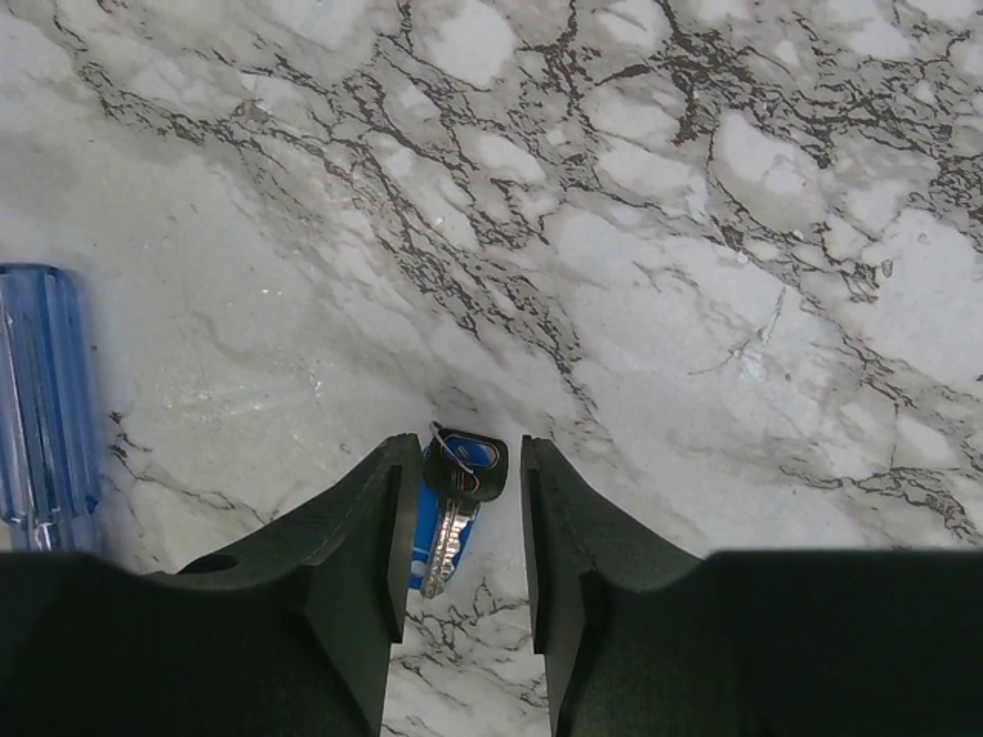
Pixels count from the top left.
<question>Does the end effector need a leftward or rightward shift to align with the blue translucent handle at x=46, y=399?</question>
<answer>left</answer>
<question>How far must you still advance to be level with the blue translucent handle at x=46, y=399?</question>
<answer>0.6in</answer>
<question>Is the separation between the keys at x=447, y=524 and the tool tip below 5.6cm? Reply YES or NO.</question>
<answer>YES</answer>
